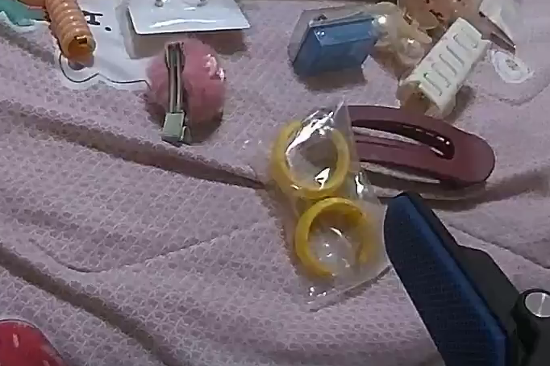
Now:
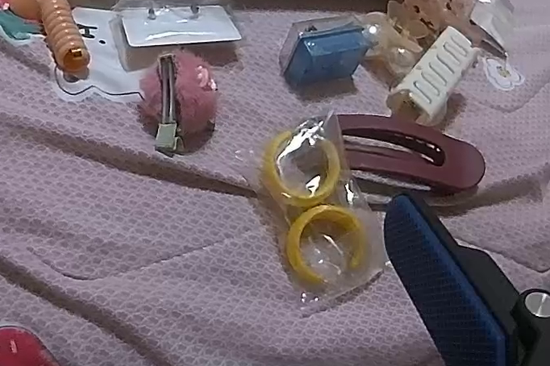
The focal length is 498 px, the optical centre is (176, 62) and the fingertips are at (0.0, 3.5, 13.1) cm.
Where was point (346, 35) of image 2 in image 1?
[356, 25]
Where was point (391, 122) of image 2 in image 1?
[401, 113]
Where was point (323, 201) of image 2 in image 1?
[333, 194]
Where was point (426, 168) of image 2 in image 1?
[435, 161]
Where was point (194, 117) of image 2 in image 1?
[201, 106]
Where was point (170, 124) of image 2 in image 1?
[177, 113]
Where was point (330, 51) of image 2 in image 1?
[339, 40]
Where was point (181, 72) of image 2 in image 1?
[188, 61]
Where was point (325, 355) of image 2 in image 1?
[333, 351]
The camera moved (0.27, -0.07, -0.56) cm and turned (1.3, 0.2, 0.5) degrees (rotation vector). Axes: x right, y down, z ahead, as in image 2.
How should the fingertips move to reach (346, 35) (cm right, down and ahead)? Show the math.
In image 1: (356, 25)
Lens distortion: small
With the camera's turn undone = (356, 25) rotated by (-1.3, -0.2, -0.5) degrees = (353, 35)
Disparity in x = 353 − 346 = 7 px, too small to triangulate
Depth by eye ≈ 26.8 cm
Right of the camera ≈ 9.5 cm
Down from the camera ≈ -1.5 cm
Offset = (right, down, depth) − fingertips = (9.5, -1.5, 26.8) − (0.0, 3.5, 13.1) = (9.5, -5.0, 13.7) cm
Would the fingertips close on that exact spot? no
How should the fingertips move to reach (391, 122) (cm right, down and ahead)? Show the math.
In image 1: (401, 113)
Lens distortion: too large to triangulate
Depth by eye ≈ 24.1 cm
Right of the camera ≈ 11.2 cm
Down from the camera ≈ 3.1 cm
Offset = (right, down, depth) − fingertips = (11.2, 3.1, 24.1) − (0.0, 3.5, 13.1) = (11.2, -0.4, 11.0) cm
Would the fingertips close on that exact spot? no
